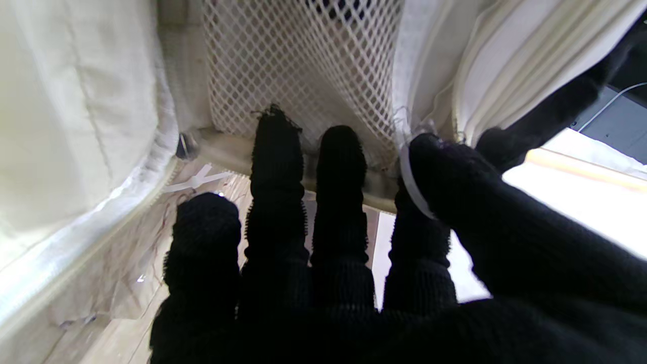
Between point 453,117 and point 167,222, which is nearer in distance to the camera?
point 453,117

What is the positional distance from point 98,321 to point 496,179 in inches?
7.12

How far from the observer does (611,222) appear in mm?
718

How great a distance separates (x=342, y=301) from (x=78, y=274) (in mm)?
107

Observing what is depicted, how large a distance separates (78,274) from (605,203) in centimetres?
113.4

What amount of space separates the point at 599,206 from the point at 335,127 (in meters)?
1.019

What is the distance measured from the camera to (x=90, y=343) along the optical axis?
135 mm

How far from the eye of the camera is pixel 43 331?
0.103 meters

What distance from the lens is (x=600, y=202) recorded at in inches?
30.78

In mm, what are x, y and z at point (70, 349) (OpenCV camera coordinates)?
(-113, 75, 120)

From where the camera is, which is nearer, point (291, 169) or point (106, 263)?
point (291, 169)

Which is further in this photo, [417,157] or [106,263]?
[106,263]

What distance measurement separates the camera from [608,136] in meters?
2.760

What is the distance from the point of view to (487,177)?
0.223 ft

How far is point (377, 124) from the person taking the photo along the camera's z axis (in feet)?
0.315

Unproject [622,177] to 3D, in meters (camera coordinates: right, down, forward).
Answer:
(1.001, -0.011, 0.903)

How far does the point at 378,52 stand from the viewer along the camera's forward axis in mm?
83
